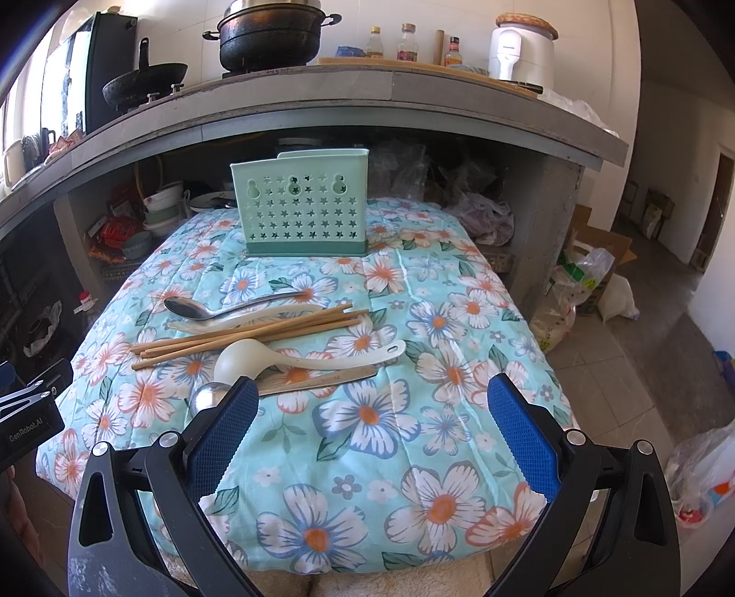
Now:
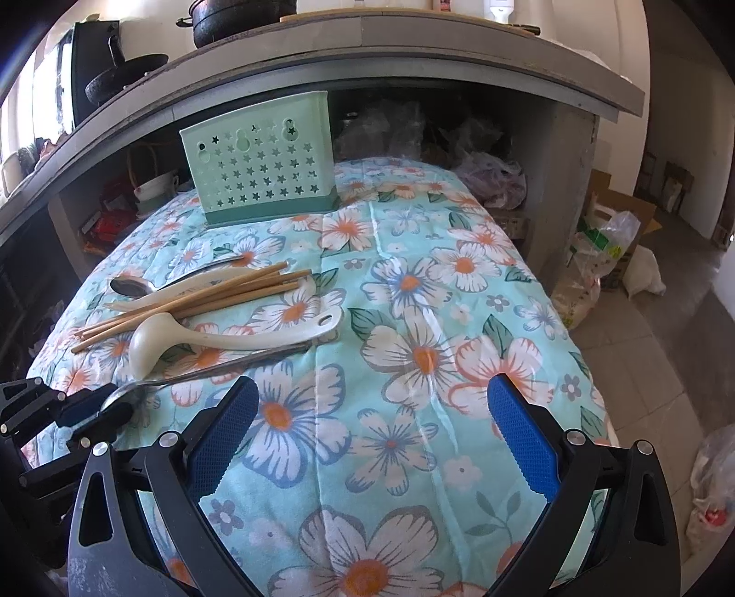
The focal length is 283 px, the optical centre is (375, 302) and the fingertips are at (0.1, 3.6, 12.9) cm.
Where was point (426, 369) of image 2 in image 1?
[456, 381]
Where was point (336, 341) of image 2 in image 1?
[398, 363]
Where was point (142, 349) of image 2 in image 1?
[238, 369]
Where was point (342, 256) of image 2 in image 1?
[385, 297]
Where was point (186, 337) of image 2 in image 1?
[280, 360]
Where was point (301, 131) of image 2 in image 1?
[349, 187]
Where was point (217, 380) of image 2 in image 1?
[318, 394]
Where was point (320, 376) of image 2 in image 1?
[394, 387]
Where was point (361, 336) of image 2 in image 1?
[413, 359]
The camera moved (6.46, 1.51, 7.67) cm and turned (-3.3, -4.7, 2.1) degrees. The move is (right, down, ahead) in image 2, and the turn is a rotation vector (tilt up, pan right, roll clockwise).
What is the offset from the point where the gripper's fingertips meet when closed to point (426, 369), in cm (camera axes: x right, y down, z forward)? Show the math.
In image 1: (456, 381)
Lens distortion: too large to triangulate
Depth ≈ 15.7 cm
Right of the camera ≈ 2.9 cm
Down from the camera ≈ 3.9 cm
From the fingertips = (right, down, depth) − fingertips = (2.9, 3.9, 15.7) − (0.1, 3.6, 12.9) = (2.8, 0.3, 2.8) cm
Between the fingers? no
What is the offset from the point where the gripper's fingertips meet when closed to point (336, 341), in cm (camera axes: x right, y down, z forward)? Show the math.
In image 1: (398, 363)
Lens distortion: small
Without the rotation = (398, 363) rotated by (3.3, 4.7, -2.1) degrees = (423, 345)
Shift in x = 423 − 336 = 87 px
Pixels from centre = 423 − 375 = 48 px
Depth = (focal length × move right − pixels from centre × move ahead) / shift = (283 × 6.46 − 48 × 7.67) / 87 = (1828.18 − 368.16) / 87 = 1460.02 / 87 = 16.8 cm
Right of the camera = (x − centre x) × depth / focal length = (336 − 375) × 16.8 / 283 = -2.3 cm
Down from the camera = (y − centre y) × depth / focal length = (341 − 302) × 16.8 / 283 = 2.3 cm
From the fingertips = (right, down, depth) − fingertips = (-2.3, 2.3, 16.8) − (0.1, 3.6, 12.9) = (-2.4, -1.3, 3.9) cm
Between the fingers? no
